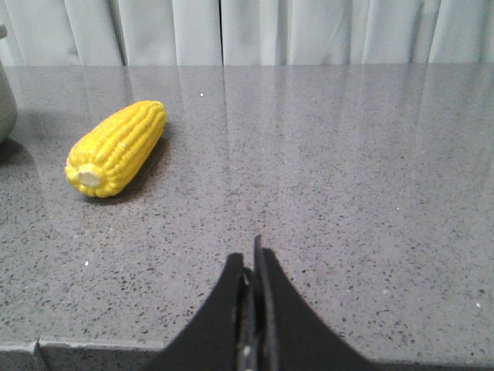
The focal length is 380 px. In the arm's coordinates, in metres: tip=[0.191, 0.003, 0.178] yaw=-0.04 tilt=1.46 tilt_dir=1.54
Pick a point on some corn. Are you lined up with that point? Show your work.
Corn: at (109, 156)
Where the gripper would land, going straight down: below the image
Error right in the image ~ -0.109 m
Error up in the image ~ 0.174 m
Image right, in the arm's axes = (cos(yaw), sin(yaw)) = (cos(-0.04), sin(-0.04)) = (0.999, -0.040)
Image up, in the arm's axes = (-sin(yaw), cos(yaw)) = (0.040, 0.999)
Move = error right * image right + error up * image up = -0.109 * (0.999, -0.040) + 0.174 * (0.040, 0.999) = (-0.102, 0.178) m
Goal = tip + move = (0.191, 0.003) + (-0.102, 0.178) = (0.089, 0.181) m
Distance to move = sqrt((-0.102)**2 + 0.178**2) = 0.205 m
Lined up (within 0.02 m)? 0.205 >= 0.02, so no
